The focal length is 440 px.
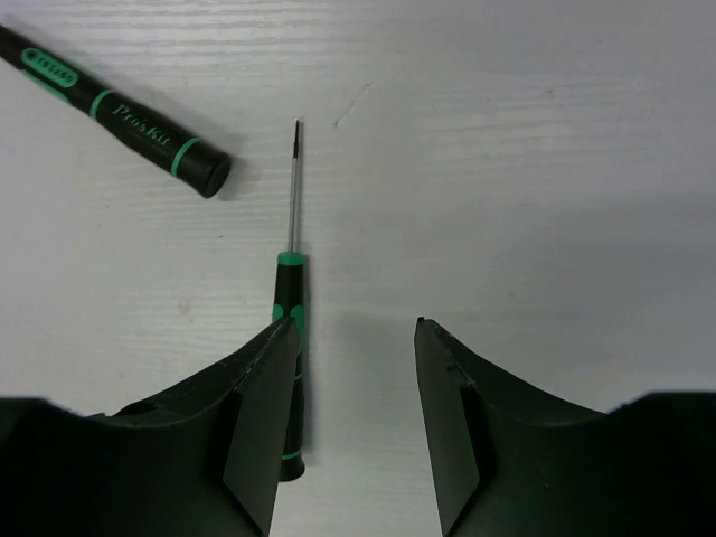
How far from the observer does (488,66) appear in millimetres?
150

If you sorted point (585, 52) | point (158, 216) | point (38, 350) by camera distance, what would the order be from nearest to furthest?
point (585, 52)
point (158, 216)
point (38, 350)

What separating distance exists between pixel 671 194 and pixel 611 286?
0.128 ft

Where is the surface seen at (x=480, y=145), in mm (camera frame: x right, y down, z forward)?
(45, -43, 158)

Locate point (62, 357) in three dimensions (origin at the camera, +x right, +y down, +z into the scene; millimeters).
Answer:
(-132, 41, 197)

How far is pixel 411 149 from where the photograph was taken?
160mm

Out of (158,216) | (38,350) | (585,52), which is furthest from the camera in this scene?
(38,350)

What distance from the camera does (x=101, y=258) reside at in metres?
0.182

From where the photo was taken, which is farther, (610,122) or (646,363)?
(646,363)

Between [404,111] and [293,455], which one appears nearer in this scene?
[404,111]

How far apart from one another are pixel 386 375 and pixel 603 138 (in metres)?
0.122

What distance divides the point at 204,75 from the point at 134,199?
0.183ft

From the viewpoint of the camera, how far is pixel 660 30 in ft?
0.470

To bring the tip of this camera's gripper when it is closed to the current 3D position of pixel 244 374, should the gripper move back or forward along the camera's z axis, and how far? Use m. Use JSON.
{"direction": "back", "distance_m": 0.054}

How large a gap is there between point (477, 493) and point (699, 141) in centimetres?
15.1

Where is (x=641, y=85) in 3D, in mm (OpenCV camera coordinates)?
(98, -62, 148)

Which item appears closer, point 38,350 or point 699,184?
point 699,184

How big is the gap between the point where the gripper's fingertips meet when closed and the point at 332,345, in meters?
0.038

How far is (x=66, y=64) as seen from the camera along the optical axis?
15.7 centimetres

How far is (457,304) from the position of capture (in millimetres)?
175

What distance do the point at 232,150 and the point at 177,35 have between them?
0.143 ft

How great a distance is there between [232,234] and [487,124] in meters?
0.104

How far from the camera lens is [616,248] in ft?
0.537

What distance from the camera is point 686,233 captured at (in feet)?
0.525

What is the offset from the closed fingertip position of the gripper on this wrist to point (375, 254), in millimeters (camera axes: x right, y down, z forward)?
(8, -26, 23)

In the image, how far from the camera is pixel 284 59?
15.5cm

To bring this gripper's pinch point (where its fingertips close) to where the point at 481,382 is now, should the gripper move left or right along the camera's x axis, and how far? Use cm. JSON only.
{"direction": "right", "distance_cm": 2.5}
